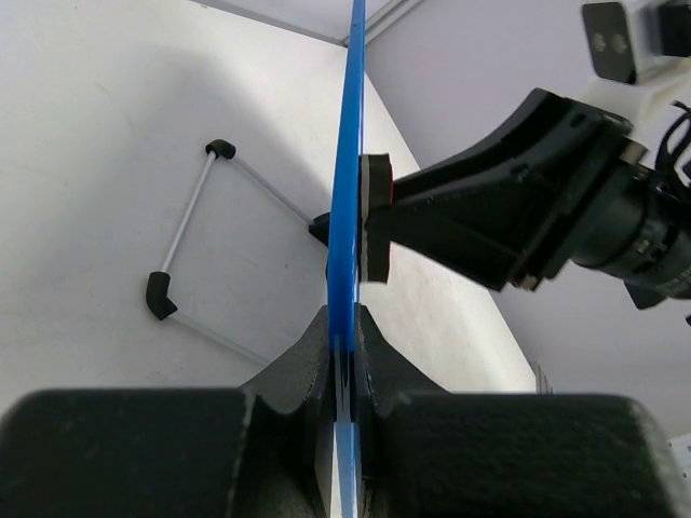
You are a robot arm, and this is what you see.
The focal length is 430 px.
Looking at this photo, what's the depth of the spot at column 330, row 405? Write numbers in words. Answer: ten centimetres
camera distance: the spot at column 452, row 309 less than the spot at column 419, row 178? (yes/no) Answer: no
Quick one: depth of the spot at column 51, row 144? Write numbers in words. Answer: twenty-two centimetres
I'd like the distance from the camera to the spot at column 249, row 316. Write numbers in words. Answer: twenty-eight centimetres
